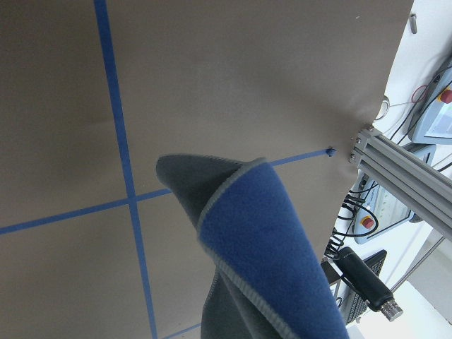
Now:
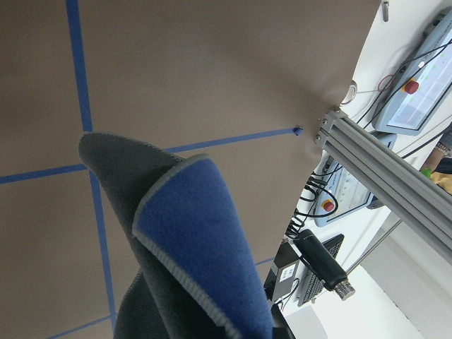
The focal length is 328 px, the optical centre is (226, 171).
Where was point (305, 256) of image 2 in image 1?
[346, 275]
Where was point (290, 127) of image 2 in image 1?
[323, 149]
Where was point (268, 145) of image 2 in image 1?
[301, 168]
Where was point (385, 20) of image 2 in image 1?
[414, 32]
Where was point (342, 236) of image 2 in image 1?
[384, 252]
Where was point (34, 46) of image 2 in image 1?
[76, 97]
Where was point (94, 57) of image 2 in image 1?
[131, 101]
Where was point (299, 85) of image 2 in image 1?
[329, 107]
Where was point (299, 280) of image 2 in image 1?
[341, 299]
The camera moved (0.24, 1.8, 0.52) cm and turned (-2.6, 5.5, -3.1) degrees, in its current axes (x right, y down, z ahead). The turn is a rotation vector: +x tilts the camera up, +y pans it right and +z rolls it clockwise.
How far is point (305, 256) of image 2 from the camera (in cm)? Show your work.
In image 1: (346, 275)
Lens distortion: small
With the camera's turn undone = (346, 275) rotated by (2.6, -5.5, 3.1) degrees = (305, 261)
Shift in y = 261 − 256 = 5 px, too small to triangulate
Depth ≈ 102.1 cm
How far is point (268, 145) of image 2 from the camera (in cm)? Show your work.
In image 1: (301, 168)
Lens distortion: small
With the camera's turn undone = (301, 168) rotated by (2.6, -5.5, 3.1) degrees = (269, 156)
Shift in y = 156 − 145 = 11 px
Pixels from centre = 156 − 171 = -15 px
Depth = (focal length × move down − pixels from centre × move ahead) ÷ shift = (328 × 1.8 − (-15) × 0.52) ÷ 11 = (590.4 − (-7.8)) ÷ 11 = 598.2 ÷ 11 = 54.4 cm
